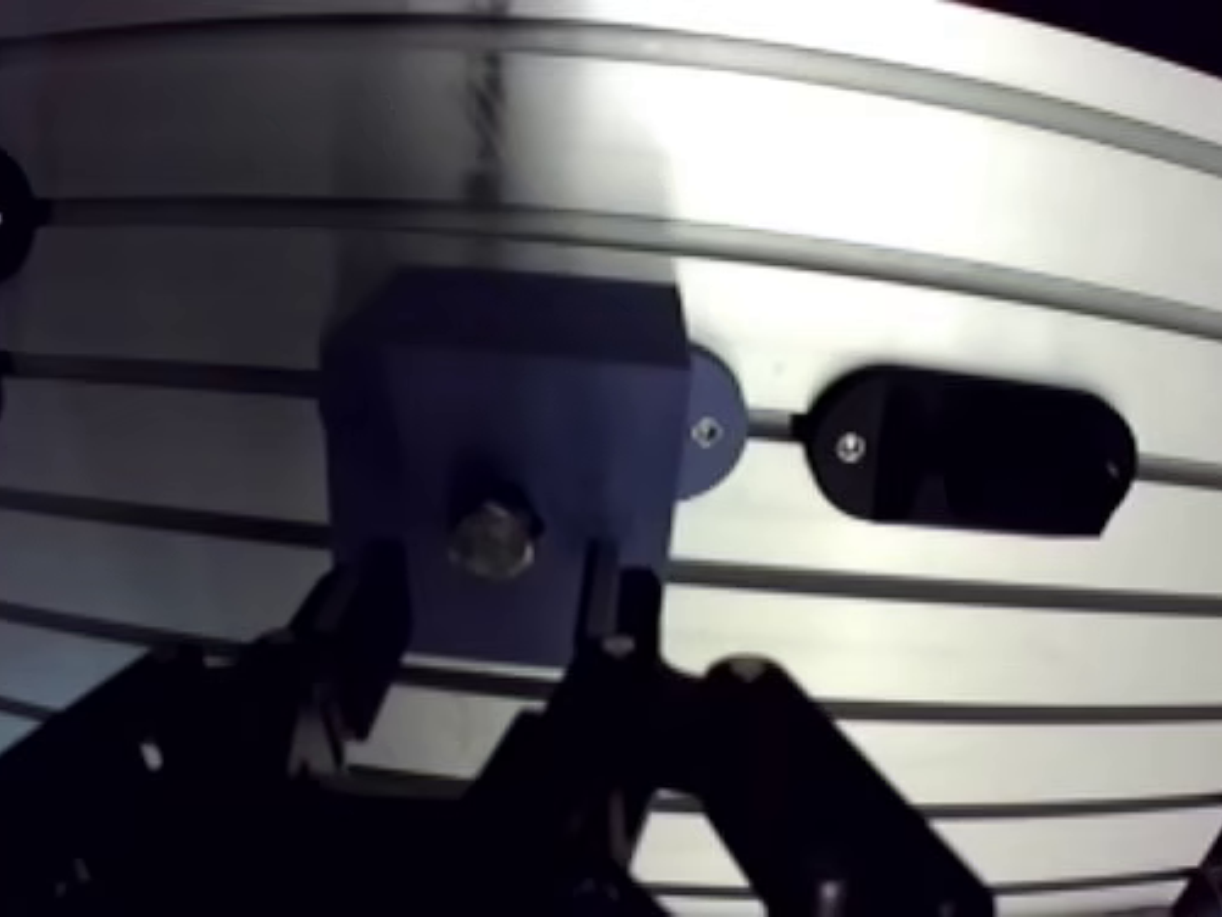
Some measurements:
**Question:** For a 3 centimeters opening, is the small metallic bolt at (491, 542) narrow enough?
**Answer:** Yes.

